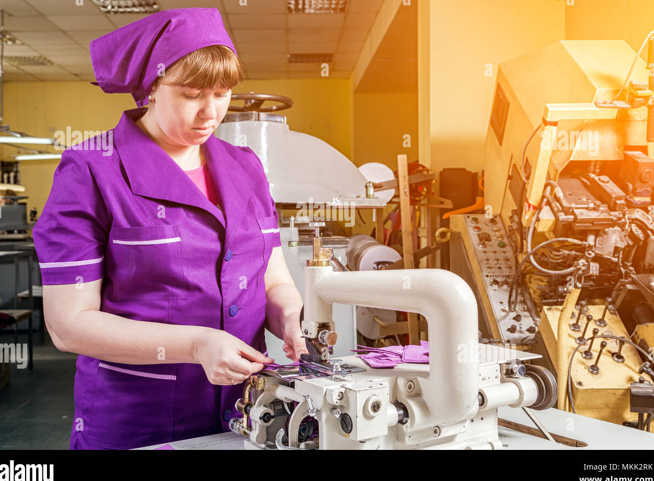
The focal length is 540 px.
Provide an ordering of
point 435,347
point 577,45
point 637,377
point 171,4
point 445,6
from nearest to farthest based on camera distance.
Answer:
point 435,347 < point 637,377 < point 577,45 < point 445,6 < point 171,4

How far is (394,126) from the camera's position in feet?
25.4

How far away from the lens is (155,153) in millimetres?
1048

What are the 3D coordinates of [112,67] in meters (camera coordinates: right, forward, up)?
(-0.40, 1.01, 0.32)

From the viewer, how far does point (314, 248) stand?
891 mm

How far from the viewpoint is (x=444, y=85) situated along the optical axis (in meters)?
3.60

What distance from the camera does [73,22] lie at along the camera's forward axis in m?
5.79

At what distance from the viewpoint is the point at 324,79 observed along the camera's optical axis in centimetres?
836

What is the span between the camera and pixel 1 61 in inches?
269

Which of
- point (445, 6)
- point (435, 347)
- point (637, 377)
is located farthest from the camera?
point (445, 6)

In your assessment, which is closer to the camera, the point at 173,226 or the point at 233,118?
the point at 173,226

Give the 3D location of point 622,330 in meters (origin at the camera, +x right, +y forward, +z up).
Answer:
(0.99, 1.82, -0.30)

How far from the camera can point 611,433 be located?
3.36ft

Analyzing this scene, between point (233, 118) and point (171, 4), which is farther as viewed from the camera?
point (171, 4)

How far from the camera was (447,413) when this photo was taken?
758mm

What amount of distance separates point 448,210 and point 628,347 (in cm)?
204

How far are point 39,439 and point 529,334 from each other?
2607 mm

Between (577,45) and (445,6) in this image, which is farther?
(445,6)

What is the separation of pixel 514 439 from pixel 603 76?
5.31ft

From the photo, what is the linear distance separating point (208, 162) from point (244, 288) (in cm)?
29

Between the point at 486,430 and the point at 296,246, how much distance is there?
1.52 meters

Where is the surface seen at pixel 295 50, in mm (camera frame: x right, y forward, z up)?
(-403, 6889, 2416)

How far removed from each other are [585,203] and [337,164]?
3.32ft
